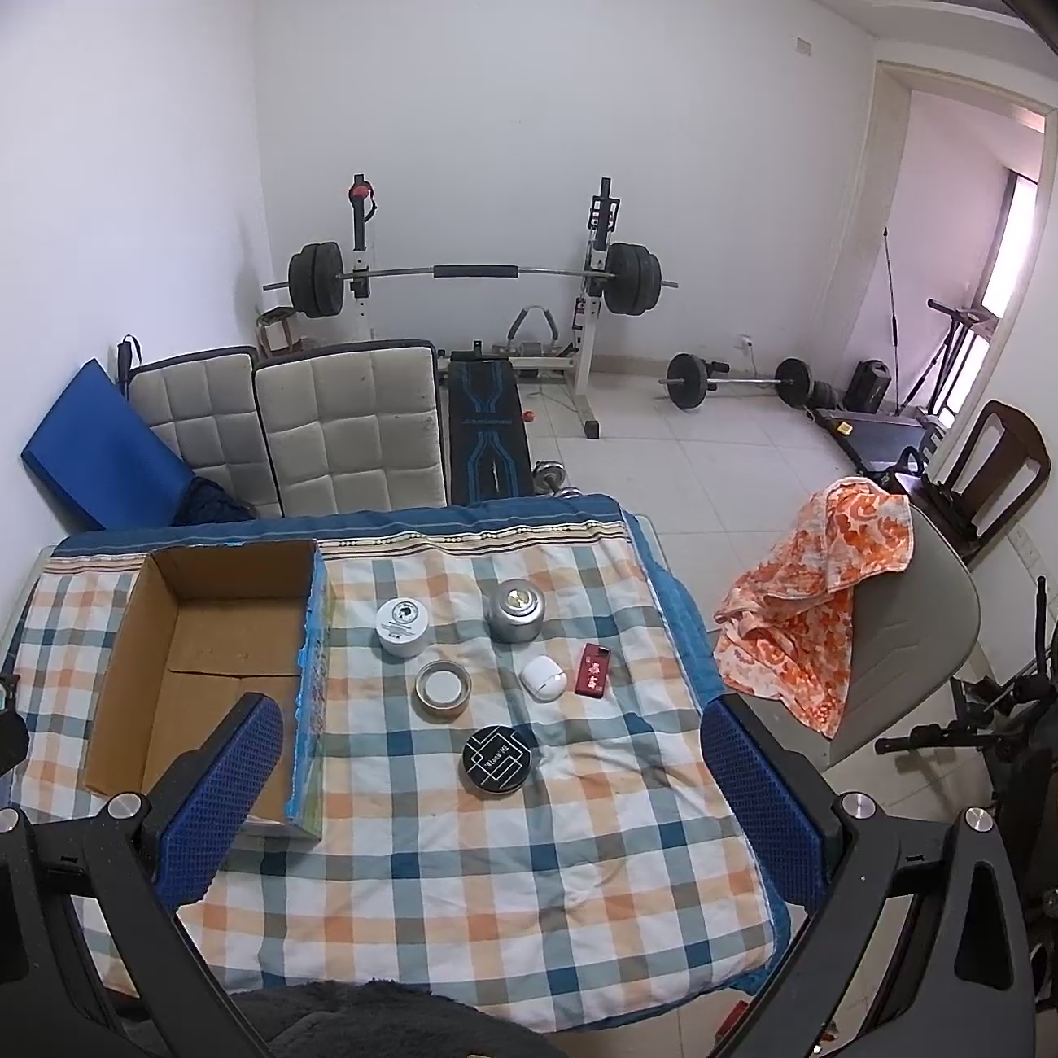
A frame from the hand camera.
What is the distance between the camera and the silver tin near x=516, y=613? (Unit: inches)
~23.9 in
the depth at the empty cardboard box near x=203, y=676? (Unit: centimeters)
~55.8 cm
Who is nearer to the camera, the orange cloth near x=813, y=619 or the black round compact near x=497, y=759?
The black round compact
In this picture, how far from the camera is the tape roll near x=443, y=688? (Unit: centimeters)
~56.3 cm
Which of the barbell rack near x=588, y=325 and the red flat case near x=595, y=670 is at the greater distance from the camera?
The barbell rack
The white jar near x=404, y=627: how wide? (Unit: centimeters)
~6.7 cm
